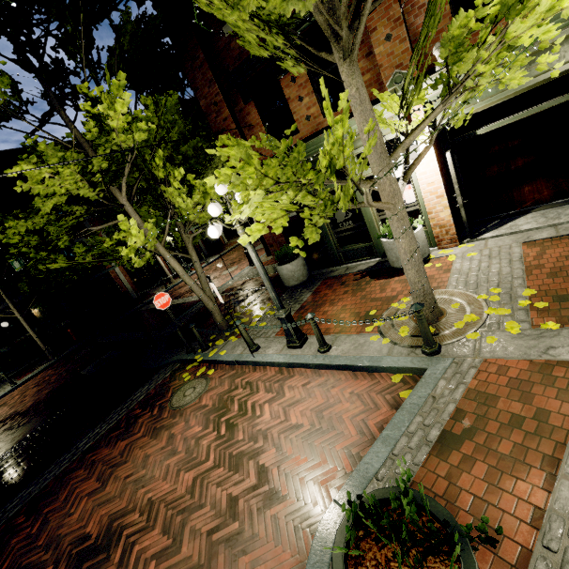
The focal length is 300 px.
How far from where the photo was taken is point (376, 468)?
11.2 ft

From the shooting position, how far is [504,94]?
19.3 ft

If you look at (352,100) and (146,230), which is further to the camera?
(146,230)

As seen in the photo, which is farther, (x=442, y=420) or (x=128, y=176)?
(x=128, y=176)

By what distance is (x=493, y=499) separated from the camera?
2.74 metres

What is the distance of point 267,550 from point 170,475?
7.72 ft

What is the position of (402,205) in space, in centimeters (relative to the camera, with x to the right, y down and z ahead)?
(182, -123, 460)

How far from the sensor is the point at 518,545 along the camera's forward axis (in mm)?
2407

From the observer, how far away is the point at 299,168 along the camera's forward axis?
3806mm

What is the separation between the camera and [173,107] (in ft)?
23.3

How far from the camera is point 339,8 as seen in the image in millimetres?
3844

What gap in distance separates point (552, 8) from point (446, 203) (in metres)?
5.12

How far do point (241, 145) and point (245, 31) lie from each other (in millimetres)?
1619

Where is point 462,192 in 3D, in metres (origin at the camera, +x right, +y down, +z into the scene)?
(4.67, -2.41, 7.82)

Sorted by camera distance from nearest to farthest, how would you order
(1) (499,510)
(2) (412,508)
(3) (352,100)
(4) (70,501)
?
(2) (412,508) < (1) (499,510) < (3) (352,100) < (4) (70,501)

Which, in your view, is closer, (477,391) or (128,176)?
(477,391)

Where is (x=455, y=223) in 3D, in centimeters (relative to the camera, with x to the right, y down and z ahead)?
(433, -154, 754)

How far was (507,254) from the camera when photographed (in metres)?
6.21

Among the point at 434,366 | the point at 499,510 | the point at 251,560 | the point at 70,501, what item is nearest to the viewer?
the point at 499,510

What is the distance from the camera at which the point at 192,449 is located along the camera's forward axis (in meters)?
5.27

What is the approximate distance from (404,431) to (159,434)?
4.83 m

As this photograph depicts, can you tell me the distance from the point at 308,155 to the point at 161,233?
4813mm

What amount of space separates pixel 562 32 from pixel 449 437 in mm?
6924
